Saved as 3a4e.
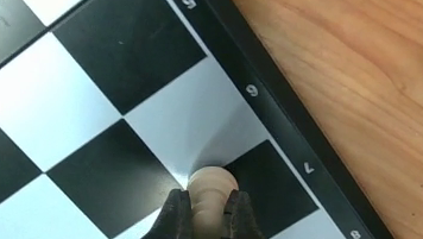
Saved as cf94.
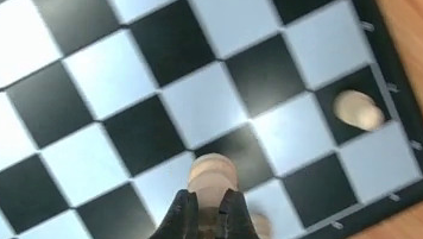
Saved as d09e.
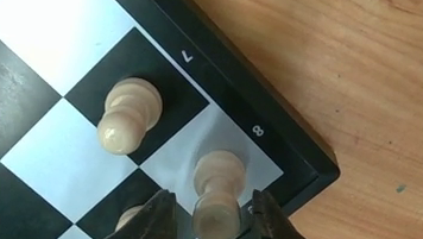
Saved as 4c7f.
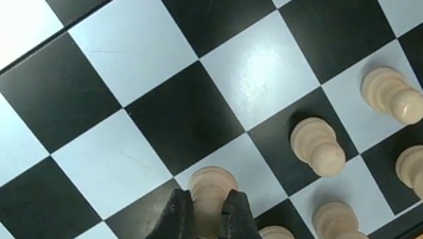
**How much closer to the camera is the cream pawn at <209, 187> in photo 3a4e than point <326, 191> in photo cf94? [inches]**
3.9

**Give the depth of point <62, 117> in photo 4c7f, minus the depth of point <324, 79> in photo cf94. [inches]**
-2.3

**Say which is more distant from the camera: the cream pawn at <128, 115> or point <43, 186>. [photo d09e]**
point <43, 186>

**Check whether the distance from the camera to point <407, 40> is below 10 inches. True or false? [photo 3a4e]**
true

